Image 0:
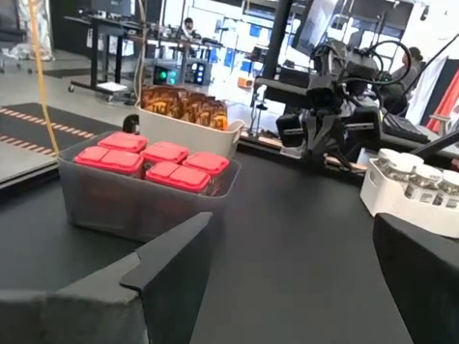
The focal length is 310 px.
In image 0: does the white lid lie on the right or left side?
right
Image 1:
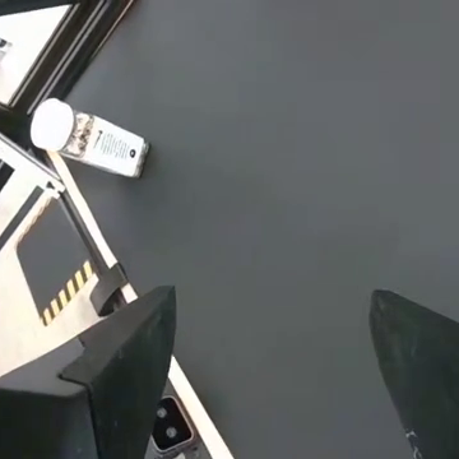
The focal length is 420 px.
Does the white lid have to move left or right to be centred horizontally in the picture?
right
